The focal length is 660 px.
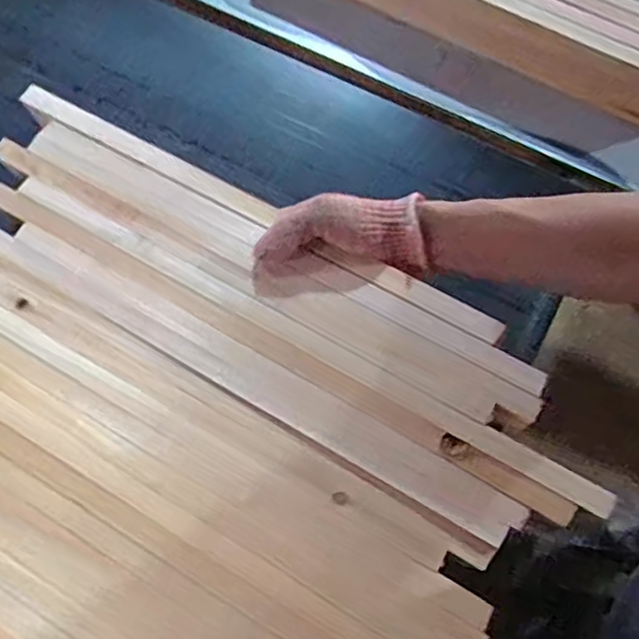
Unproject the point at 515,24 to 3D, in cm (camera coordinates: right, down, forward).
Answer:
(19.5, -29.4, 66.0)

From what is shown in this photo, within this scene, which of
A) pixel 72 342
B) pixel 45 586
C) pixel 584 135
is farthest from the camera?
pixel 584 135

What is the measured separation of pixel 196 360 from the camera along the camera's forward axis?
0.525 meters

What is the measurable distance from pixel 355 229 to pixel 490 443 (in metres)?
0.193

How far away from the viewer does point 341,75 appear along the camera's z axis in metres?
0.715

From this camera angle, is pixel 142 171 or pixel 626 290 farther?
pixel 142 171

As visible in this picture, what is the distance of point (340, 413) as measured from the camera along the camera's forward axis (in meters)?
0.503

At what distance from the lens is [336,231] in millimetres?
530

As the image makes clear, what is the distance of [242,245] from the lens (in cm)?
54.7

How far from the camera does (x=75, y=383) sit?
521 mm

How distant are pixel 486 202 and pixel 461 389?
5.71 inches

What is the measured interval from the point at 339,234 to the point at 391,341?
95mm

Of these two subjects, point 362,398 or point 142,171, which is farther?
point 142,171

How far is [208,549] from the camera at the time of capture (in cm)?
47.6

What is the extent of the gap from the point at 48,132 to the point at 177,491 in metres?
0.342

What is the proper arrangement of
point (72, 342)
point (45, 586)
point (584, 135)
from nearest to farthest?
point (45, 586), point (72, 342), point (584, 135)

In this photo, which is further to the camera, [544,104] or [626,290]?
[544,104]

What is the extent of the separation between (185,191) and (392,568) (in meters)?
0.343

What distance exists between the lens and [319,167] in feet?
2.238

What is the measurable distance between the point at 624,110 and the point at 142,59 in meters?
0.517

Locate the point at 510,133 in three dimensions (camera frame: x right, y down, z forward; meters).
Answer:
(0.197, -0.191, 0.681)

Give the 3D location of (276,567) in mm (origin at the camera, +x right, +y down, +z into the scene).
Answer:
(-31, 176, 472)

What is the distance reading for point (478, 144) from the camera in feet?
2.259
